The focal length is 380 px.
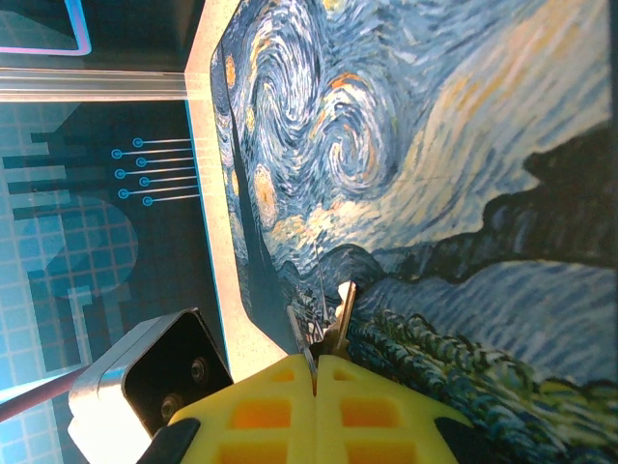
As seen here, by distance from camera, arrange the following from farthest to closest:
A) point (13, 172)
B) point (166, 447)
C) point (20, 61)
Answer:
point (13, 172) > point (20, 61) > point (166, 447)

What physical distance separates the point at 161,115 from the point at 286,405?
756 mm

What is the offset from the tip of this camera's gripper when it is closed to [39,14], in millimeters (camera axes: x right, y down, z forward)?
(-349, -318, 388)

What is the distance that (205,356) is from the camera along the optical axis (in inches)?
5.66

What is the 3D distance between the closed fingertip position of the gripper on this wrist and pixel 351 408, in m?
0.025

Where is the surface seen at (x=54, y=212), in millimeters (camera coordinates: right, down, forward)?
(-443, -41, 647)

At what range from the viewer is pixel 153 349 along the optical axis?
0.122 m

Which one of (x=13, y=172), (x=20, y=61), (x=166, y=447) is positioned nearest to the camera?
(x=166, y=447)

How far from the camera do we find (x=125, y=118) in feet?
2.275

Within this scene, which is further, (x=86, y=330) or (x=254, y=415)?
(x=86, y=330)

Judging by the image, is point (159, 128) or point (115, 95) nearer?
point (115, 95)

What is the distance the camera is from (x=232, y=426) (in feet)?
0.207

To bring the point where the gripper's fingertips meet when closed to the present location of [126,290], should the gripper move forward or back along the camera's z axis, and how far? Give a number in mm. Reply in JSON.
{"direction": "forward", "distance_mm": 603}

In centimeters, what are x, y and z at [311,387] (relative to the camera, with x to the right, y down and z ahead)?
(0.0, 3.0, 7.4)

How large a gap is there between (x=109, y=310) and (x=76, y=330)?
0.060m

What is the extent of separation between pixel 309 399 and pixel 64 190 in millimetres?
733

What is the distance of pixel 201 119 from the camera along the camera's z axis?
1.924 feet

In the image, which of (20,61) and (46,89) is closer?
(20,61)

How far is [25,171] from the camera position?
24.79 inches

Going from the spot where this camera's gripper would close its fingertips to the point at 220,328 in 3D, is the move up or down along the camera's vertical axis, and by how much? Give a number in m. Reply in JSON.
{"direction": "down", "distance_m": 0.153}

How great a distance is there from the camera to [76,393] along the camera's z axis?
122mm

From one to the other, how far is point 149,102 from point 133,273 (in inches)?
12.66

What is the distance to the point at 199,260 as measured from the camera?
2.467 ft

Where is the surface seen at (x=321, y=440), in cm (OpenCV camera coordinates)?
(0.2, 3.1, 5.7)

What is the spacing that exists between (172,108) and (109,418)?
2.346 feet

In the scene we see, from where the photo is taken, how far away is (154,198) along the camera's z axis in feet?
2.348

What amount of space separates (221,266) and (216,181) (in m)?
0.147
